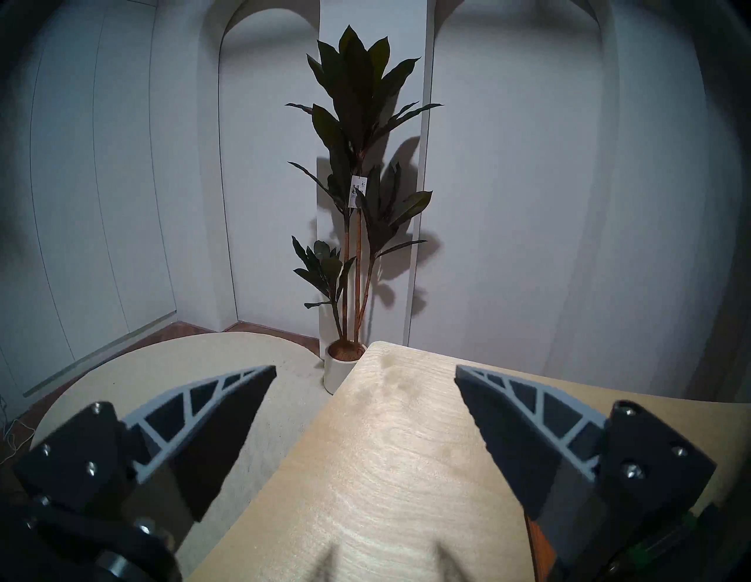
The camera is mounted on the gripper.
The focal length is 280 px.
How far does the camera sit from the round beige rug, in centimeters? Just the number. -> 138.8
